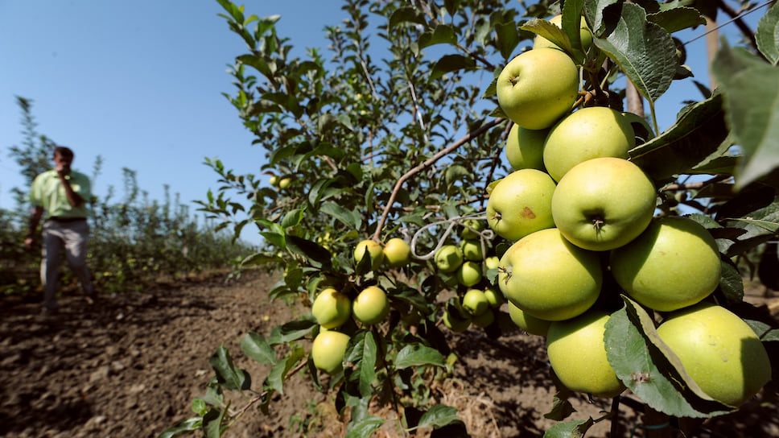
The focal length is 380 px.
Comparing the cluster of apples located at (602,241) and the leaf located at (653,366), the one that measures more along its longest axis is the cluster of apples.
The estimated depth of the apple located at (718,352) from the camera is 24.3 cm.
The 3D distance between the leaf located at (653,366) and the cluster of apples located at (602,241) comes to 8.8 cm.
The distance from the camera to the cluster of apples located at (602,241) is 26.0 cm.
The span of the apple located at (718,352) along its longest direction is 7.4 cm.
